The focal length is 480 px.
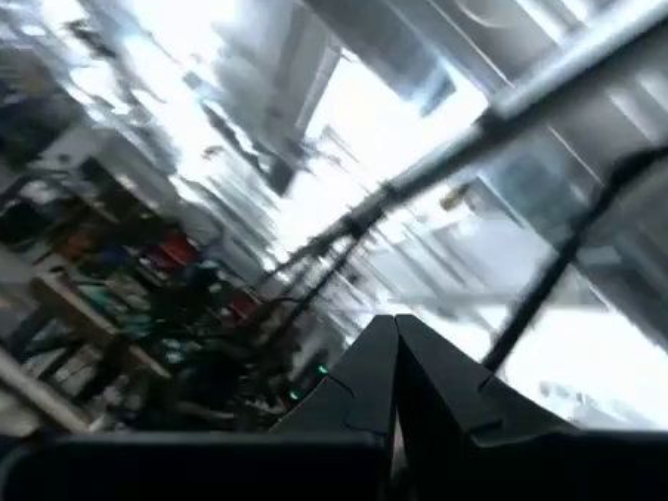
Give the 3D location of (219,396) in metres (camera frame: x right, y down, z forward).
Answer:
(-0.142, 0.183, 0.602)

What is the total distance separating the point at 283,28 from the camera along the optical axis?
8.286 feet

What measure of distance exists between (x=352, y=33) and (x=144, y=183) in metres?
2.45

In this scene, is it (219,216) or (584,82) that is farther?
(219,216)

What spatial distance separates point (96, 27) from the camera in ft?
11.47

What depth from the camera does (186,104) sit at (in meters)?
3.49

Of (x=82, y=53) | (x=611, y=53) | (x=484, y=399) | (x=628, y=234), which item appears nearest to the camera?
(x=484, y=399)

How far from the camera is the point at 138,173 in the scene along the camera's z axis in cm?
396.3

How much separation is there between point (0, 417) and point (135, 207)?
3.56 metres

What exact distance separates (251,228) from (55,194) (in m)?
1.55

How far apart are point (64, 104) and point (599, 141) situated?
397.3 centimetres

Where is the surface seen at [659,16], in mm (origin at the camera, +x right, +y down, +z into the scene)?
(791, -567, 1123)

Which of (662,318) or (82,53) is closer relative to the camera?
(662,318)

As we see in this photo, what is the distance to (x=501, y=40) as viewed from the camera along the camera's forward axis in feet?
5.46

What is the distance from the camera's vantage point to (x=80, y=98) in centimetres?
393.4

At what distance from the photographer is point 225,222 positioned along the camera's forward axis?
12.892 feet

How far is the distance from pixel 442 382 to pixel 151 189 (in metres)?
4.19

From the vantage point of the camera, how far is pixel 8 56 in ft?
12.96

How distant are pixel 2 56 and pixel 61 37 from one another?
0.66 metres

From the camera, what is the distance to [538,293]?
867 millimetres

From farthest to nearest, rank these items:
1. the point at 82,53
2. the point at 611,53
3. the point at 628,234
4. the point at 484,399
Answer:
the point at 82,53
the point at 628,234
the point at 611,53
the point at 484,399

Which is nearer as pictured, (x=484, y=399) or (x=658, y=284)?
(x=484, y=399)

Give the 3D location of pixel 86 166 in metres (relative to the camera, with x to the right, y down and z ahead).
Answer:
(-1.977, -0.674, 3.909)
